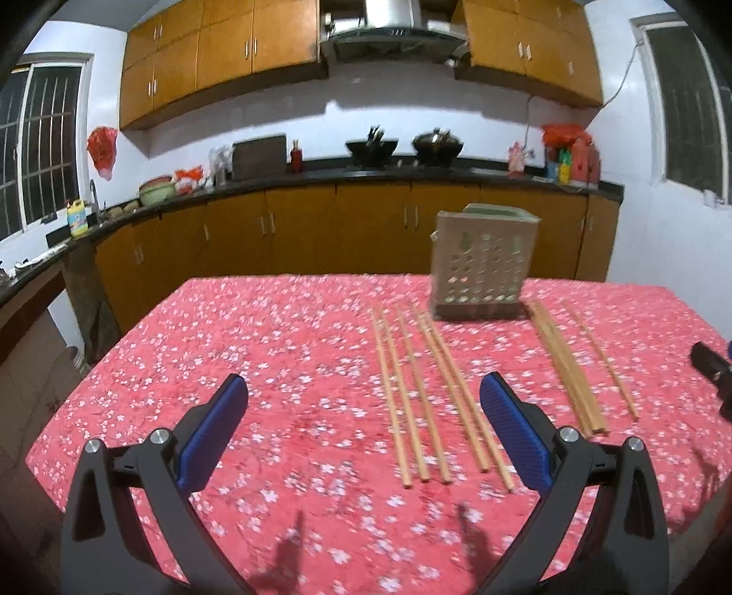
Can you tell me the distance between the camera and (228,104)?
154.4 cm

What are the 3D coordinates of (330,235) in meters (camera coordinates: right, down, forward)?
(-0.181, -0.335, 1.450)

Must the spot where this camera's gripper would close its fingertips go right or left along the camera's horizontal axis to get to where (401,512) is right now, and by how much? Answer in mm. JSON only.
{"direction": "right", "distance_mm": 25}

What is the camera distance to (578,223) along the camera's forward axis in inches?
53.28

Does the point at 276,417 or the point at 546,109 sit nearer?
the point at 276,417

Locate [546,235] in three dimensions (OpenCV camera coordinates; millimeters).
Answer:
(1098, -378, 1411)

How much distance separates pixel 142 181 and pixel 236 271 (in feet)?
4.57

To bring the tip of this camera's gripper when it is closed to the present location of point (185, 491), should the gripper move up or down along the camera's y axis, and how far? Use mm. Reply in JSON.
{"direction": "down", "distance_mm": 17}

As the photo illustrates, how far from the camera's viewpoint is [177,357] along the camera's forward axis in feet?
0.98

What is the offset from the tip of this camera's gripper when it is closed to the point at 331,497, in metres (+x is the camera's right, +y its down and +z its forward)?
(-0.024, 0.107, 0.032)

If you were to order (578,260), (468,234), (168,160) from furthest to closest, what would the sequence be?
(168,160), (578,260), (468,234)

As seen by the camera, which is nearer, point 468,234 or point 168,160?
point 468,234

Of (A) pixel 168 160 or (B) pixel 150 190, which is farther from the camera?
(A) pixel 168 160

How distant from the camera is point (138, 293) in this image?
121.0cm

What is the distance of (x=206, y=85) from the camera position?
1.18m

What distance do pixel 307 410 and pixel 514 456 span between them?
7.81 inches

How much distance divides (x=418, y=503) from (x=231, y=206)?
1.57m

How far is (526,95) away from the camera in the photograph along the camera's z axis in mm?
1454

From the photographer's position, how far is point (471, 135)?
165.3 cm

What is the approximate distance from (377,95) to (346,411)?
198.6cm

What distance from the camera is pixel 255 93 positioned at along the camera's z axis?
1.52 m

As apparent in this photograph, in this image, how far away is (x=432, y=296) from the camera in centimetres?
37.6

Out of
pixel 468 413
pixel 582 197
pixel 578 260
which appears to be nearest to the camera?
pixel 468 413

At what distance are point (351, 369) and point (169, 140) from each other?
250.0cm

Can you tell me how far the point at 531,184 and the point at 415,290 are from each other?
1.35 meters

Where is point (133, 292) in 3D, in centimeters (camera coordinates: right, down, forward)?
(-127.6, -3.5, 116.0)

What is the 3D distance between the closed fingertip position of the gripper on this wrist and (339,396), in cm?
13.9
